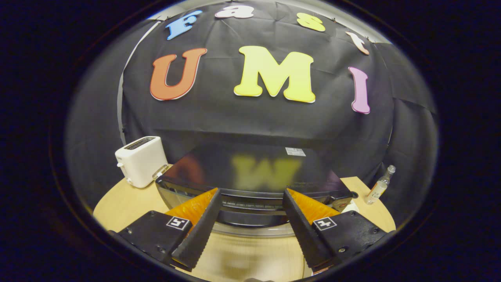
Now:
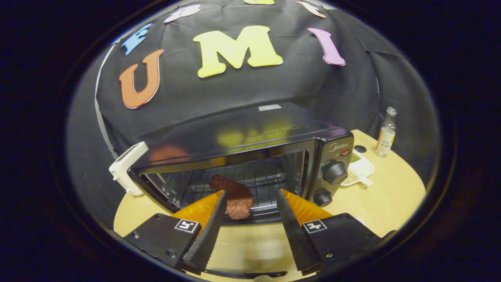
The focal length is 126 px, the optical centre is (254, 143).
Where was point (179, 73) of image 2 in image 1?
[216, 81]
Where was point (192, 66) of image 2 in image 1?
[230, 79]
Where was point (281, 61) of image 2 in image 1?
[313, 100]
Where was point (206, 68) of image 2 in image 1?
[243, 87]
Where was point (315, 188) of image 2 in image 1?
hidden
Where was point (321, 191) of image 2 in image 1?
hidden
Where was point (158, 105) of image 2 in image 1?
[184, 107]
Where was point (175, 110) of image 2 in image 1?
[200, 118]
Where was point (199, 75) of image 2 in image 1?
[235, 92]
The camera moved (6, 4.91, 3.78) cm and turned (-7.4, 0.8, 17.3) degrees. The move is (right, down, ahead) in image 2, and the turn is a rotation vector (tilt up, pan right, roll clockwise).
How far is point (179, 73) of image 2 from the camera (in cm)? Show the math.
In image 1: (216, 81)
Lens distortion: too large to triangulate
Depth ≈ 37.4 cm
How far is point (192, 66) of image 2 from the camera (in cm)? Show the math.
In image 1: (230, 79)
Lens distortion: too large to triangulate
Depth ≈ 37.7 cm
